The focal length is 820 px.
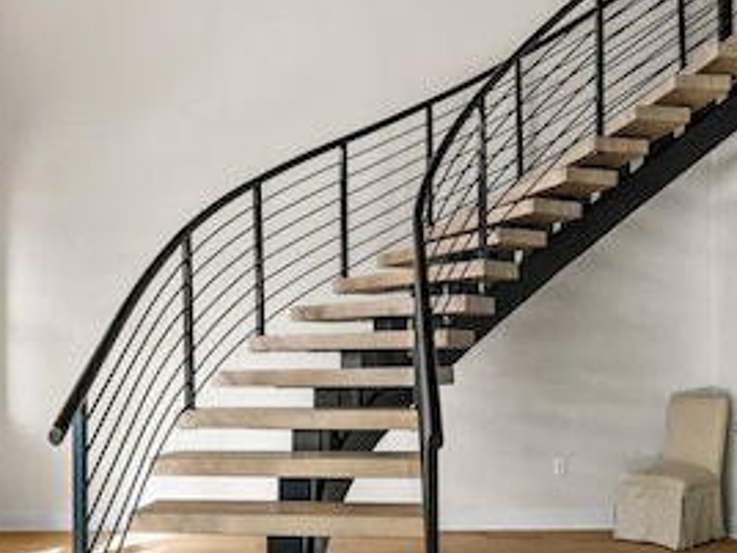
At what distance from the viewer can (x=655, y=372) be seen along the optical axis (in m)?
5.90

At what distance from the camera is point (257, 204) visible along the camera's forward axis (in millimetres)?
4329

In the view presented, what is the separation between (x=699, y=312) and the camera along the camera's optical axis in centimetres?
597

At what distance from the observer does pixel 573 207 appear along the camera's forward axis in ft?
15.9

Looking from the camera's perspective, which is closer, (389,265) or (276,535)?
(276,535)

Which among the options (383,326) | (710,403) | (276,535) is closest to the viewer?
(276,535)

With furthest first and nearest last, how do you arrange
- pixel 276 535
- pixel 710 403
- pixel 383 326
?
pixel 710 403, pixel 383 326, pixel 276 535

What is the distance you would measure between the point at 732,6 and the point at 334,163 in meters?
3.06

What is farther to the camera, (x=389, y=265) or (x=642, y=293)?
(x=642, y=293)

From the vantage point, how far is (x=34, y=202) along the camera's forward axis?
5968 mm

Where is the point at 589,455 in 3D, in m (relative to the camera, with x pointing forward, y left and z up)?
(5.77, -1.59, -1.30)

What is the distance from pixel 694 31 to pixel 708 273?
1728 millimetres

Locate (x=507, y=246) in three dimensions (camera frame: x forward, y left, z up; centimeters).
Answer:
(460, -77, 15)

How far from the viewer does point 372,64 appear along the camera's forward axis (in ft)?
20.1

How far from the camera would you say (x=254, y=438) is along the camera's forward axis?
5.84 m

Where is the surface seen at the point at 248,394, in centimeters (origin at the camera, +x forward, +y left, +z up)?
(579, 86, -87)

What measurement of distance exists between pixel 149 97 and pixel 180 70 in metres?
0.30

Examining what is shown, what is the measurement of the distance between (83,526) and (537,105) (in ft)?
14.9

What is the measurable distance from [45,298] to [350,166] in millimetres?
2395

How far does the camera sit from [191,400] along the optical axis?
3.79 metres

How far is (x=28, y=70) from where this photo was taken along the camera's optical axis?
6.08 meters

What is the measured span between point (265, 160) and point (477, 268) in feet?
7.10

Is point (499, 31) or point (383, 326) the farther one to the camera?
point (499, 31)
